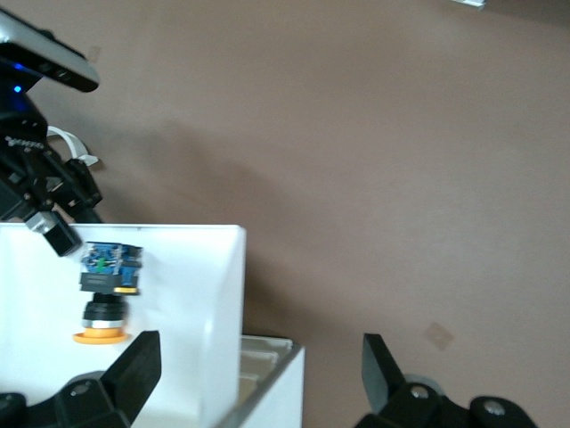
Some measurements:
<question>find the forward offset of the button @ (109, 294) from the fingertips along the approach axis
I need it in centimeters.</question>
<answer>10.9 cm</answer>
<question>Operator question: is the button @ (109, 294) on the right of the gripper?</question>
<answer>No</answer>
